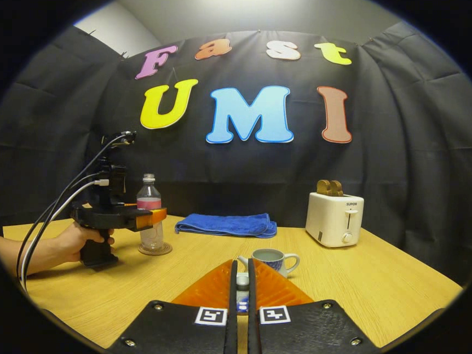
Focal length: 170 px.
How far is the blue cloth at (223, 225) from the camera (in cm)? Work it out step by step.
Real size ≈ 36.7 cm
Edges: (175, 225), (276, 225)
Size in the image = 276 - 175 = 101 px
Depth = focal length × real size / size in the image = 170 × 36.7 / 101 = 61.8 cm
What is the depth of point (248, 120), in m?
0.673
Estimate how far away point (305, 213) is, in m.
0.675
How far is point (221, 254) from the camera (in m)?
0.416
